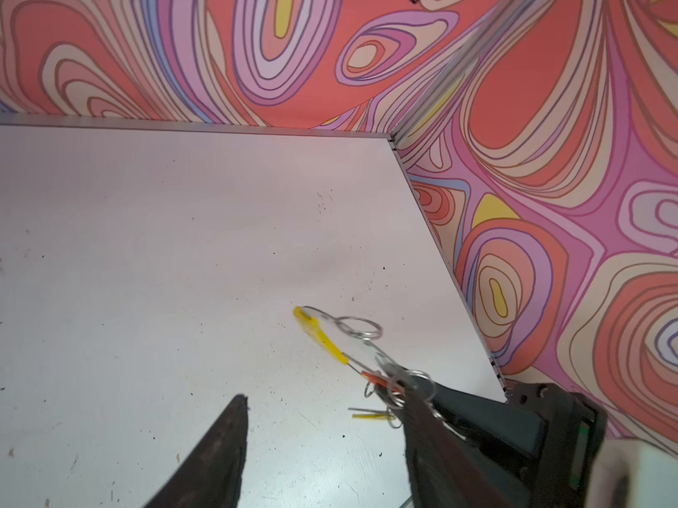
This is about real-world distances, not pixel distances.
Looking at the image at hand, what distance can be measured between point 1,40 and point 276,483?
664 millimetres

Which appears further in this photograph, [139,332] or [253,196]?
[253,196]

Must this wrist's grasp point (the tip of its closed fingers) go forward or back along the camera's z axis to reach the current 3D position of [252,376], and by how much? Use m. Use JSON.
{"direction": "forward", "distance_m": 0.342}

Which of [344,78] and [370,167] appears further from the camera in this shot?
[370,167]

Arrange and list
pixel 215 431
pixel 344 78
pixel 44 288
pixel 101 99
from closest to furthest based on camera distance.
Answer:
pixel 215 431, pixel 44 288, pixel 101 99, pixel 344 78

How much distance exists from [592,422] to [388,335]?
1.474 ft

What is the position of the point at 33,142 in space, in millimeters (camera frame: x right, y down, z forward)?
(-456, -155, 400)

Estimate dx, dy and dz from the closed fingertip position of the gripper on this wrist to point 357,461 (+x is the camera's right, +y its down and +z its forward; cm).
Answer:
(3.4, 26.5, 37.4)

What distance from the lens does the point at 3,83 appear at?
0.380 meters

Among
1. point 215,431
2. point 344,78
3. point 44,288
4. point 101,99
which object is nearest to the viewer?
point 215,431

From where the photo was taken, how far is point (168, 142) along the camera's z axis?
0.505 meters

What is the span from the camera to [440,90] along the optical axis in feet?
2.505

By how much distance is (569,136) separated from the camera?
57.5cm

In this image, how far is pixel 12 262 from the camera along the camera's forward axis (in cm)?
34.4

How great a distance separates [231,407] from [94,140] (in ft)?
1.834

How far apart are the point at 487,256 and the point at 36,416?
85.9cm

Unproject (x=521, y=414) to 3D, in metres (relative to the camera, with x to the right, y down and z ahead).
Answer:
(0.093, 0.076, 0.150)

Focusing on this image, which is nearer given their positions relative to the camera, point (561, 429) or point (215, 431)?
point (215, 431)

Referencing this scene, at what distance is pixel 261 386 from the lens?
438mm

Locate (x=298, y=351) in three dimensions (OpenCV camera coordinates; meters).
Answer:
(-0.071, 0.155, 0.486)

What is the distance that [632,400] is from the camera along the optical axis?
572 millimetres

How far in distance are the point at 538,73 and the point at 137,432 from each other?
90.1 centimetres

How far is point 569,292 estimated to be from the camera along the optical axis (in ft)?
2.038

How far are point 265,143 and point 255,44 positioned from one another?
17.5 centimetres

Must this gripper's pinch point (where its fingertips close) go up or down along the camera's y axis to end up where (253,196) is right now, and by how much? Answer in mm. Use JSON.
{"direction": "up", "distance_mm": 157}

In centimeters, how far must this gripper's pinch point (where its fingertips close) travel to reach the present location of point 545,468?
11.9

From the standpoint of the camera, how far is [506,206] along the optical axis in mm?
690
